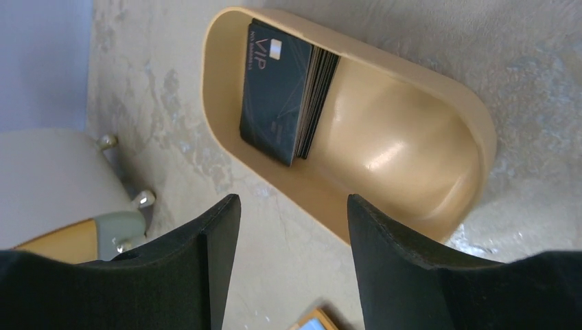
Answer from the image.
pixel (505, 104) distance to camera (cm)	14.1
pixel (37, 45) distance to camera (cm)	43.0
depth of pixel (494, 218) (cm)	16.1
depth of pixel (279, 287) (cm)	32.4
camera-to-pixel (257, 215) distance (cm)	30.6
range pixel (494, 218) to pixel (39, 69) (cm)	62.4
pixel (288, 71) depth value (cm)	18.4
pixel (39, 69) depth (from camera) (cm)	46.4
